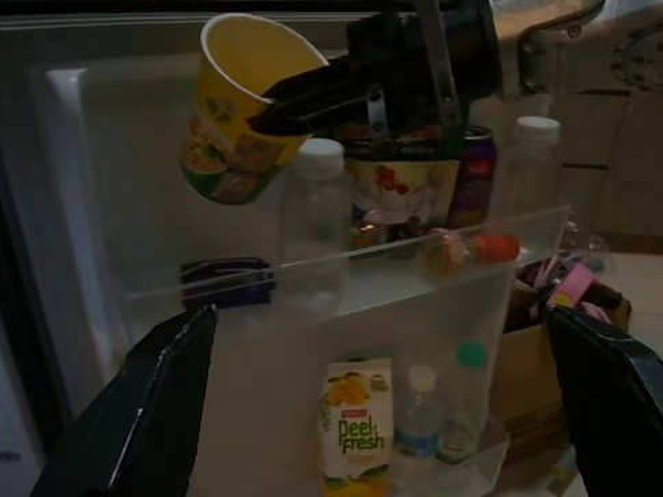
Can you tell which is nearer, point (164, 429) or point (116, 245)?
point (164, 429)

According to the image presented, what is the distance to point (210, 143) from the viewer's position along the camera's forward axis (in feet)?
1.133

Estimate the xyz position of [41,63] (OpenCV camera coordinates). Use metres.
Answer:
(-0.193, -0.124, 0.365)

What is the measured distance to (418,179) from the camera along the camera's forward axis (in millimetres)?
474

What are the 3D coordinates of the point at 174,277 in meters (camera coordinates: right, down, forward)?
(-0.126, 0.023, 0.440)

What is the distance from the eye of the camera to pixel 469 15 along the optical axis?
0.877ft

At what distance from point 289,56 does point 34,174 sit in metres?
0.195

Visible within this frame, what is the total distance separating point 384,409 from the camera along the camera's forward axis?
55.2 centimetres

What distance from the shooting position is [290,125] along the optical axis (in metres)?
0.308

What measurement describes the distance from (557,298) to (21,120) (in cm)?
84.7

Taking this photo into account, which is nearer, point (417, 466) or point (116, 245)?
point (116, 245)

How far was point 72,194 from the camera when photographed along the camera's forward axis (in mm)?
375

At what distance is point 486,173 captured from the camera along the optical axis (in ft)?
1.655

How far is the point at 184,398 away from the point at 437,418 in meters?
0.553

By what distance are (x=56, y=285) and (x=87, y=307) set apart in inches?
1.11

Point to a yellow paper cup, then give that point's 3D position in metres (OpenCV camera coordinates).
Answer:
(241, 106), at (-0.051, -0.081, 0.314)

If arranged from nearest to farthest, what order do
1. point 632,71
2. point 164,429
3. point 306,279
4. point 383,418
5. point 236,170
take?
point 164,429
point 632,71
point 236,170
point 306,279
point 383,418

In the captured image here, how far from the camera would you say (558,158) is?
0.488 metres
